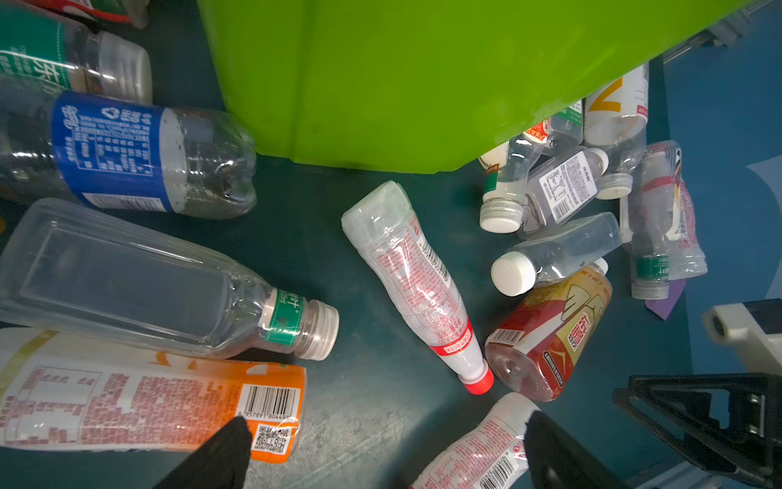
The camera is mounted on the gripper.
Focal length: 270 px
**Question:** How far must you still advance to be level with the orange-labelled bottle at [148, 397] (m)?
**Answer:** 0.036

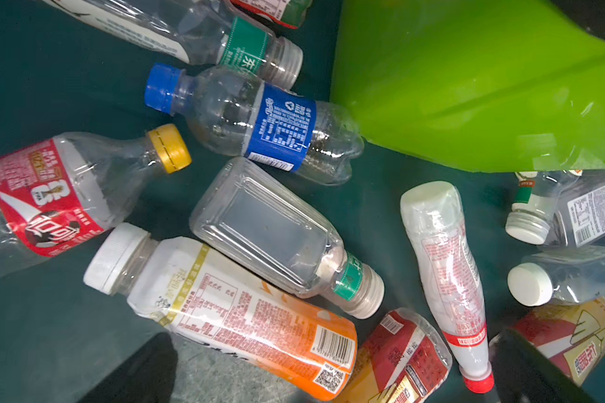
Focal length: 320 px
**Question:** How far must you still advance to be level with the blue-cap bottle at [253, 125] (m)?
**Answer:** 0.143

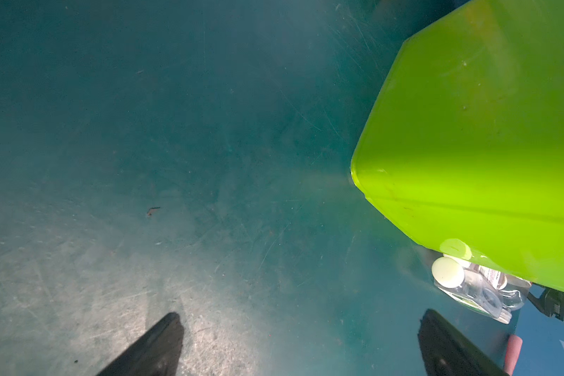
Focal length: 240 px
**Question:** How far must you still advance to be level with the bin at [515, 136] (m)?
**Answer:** 0.093

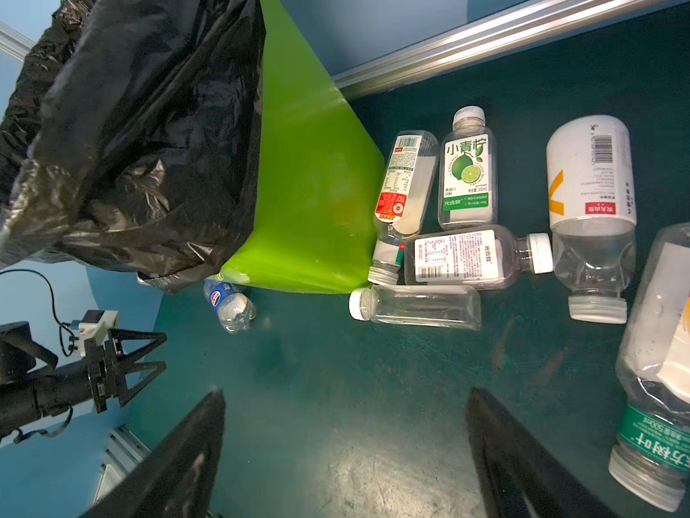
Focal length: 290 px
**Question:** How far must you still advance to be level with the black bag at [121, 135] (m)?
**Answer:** 0.088

